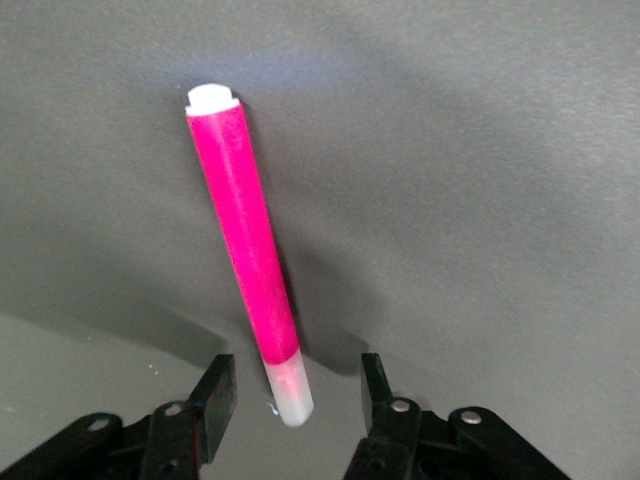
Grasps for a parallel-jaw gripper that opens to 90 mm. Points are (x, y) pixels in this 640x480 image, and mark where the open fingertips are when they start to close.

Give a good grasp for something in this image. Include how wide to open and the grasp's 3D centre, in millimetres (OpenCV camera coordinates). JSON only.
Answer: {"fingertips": [[218, 296], [317, 287]], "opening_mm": 37, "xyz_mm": [-21, 18, 142]}

